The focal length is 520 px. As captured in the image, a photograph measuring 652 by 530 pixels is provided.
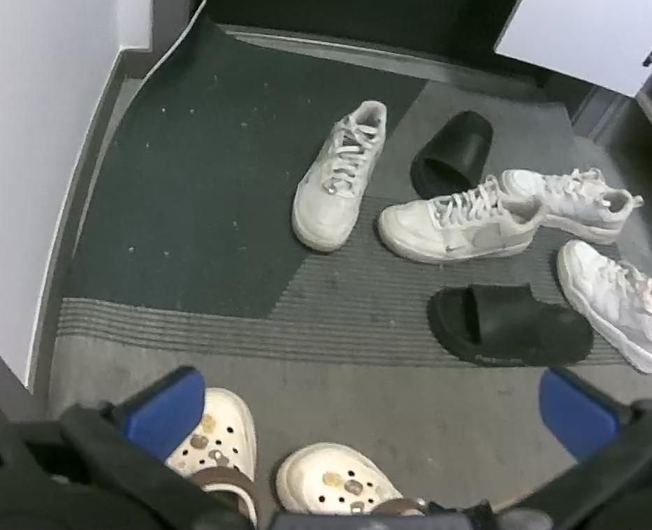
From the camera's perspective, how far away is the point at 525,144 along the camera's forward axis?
3.465ft

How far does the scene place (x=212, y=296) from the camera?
0.702 metres

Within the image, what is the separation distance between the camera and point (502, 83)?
1.167 m

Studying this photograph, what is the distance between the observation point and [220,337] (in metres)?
0.673

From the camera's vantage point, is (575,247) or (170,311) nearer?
(170,311)

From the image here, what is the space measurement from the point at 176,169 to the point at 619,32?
0.901 metres

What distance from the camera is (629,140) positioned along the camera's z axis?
1.116m

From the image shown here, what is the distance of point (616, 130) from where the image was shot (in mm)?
1108

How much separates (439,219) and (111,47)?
639 millimetres

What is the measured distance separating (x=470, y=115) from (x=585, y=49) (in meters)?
0.290

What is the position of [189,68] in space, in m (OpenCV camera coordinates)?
(-0.267, -0.368, 0.919)

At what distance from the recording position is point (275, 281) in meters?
0.740

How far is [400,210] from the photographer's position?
2.643 feet

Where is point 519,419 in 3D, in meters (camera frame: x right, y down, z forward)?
(0.276, 0.227, 0.695)

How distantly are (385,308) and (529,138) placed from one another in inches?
23.19

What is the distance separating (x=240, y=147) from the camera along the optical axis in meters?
0.862

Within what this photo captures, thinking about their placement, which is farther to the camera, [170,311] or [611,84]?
[611,84]

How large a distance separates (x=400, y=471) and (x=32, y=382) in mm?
459

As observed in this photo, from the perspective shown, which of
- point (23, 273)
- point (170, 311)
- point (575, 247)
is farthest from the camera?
point (575, 247)

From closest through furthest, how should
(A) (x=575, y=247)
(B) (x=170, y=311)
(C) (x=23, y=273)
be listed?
(C) (x=23, y=273), (B) (x=170, y=311), (A) (x=575, y=247)

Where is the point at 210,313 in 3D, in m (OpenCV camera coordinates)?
(-0.155, 0.065, 0.688)

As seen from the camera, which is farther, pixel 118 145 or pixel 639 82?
pixel 639 82
